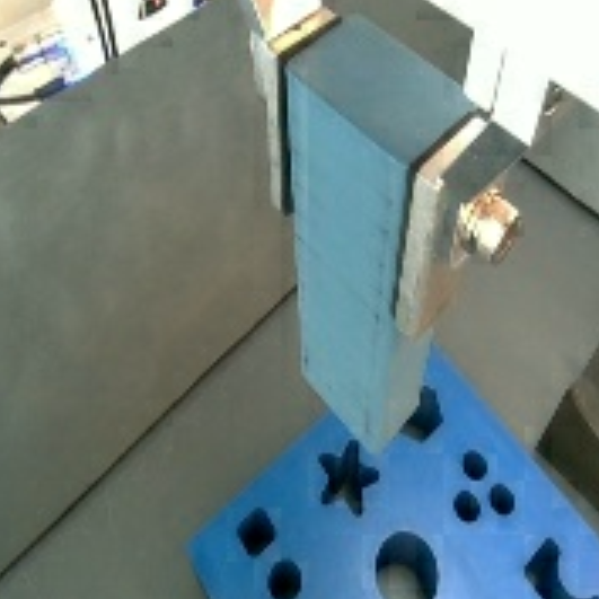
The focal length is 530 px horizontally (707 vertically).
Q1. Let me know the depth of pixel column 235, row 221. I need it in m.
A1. ~0.494 metres

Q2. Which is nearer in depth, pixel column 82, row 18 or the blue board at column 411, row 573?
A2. the blue board at column 411, row 573

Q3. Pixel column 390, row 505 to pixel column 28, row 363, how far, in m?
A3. ~0.282 metres

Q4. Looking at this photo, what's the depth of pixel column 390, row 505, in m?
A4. ~0.369 metres

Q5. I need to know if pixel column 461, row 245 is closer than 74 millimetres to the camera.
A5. no

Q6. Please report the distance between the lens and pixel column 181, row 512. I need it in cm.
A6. ~42.2 centimetres

